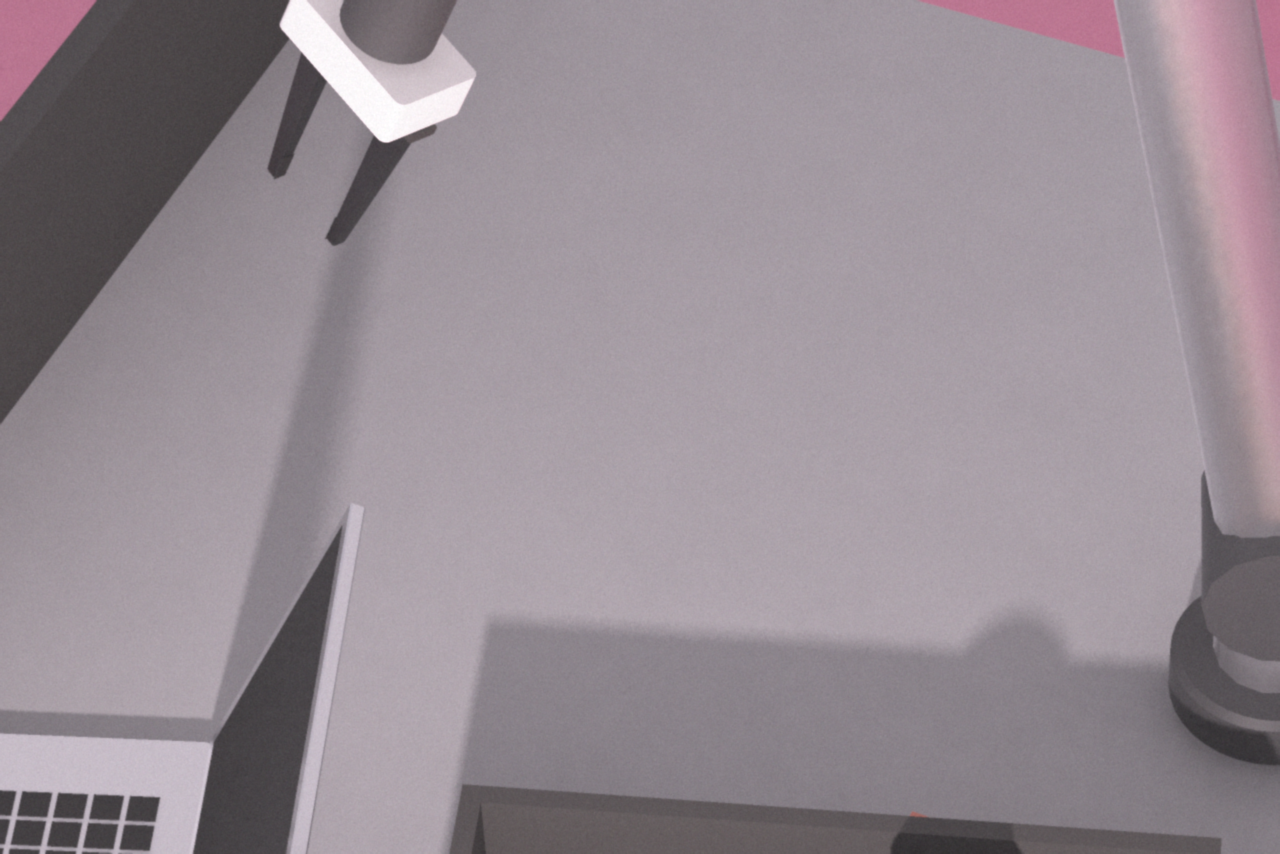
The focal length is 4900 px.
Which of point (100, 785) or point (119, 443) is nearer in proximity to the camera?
point (100, 785)

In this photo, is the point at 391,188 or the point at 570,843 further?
the point at 391,188

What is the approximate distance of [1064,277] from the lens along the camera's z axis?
280.5cm

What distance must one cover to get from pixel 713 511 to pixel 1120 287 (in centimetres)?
28.6

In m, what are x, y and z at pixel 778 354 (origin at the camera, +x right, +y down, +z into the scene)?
(0.078, -0.041, 2.772)

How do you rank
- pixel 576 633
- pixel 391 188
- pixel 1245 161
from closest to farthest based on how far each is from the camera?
pixel 1245 161 < pixel 576 633 < pixel 391 188

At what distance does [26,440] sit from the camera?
2750 millimetres

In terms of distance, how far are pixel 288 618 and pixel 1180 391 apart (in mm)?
556

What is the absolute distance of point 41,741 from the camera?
2583 mm

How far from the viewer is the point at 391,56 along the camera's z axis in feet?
7.445

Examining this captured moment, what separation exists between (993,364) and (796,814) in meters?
0.407

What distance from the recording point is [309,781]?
7.587 ft

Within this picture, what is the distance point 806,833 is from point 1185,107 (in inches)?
17.11

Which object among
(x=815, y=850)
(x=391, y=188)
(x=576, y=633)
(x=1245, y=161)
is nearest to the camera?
(x=1245, y=161)

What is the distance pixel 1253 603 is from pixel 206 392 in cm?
63.9

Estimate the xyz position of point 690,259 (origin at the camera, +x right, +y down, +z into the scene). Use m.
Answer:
(0.029, -0.097, 2.827)

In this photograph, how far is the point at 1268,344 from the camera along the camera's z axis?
7.740ft

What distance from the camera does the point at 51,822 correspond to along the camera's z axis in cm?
254.5

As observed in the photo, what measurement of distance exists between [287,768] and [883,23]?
0.794 m

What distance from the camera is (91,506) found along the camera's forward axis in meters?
2.714

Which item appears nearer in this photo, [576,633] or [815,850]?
[815,850]

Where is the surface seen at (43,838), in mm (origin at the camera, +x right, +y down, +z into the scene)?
(-309, 213, 2538)

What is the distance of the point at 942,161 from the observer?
2875 millimetres
